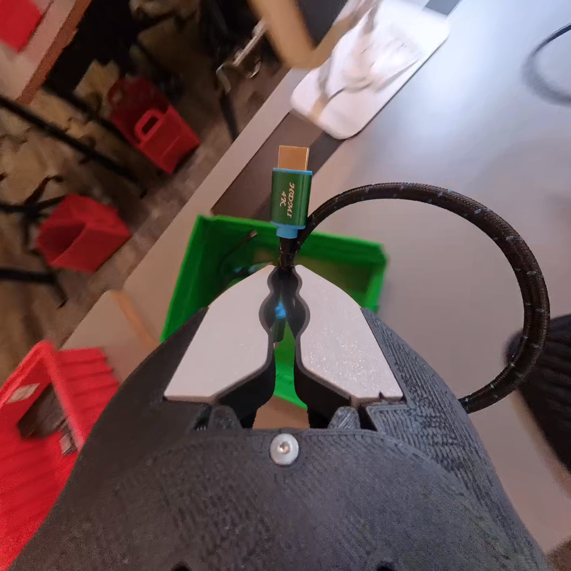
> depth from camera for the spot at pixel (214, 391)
The camera is separated from the spot at pixel (214, 391) by 6.5 cm.
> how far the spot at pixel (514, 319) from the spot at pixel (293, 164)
The straight-line distance between the spot at pixel (514, 319) and the spot at pixel (293, 164) is 37.0 cm.
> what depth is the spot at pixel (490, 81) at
The depth of the spot at pixel (490, 81) is 35.2 cm.
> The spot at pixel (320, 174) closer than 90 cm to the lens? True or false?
true
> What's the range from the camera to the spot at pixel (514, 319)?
The estimated depth of the spot at pixel (514, 319) from the camera is 31.1 cm.
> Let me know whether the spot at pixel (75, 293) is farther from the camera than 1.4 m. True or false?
true
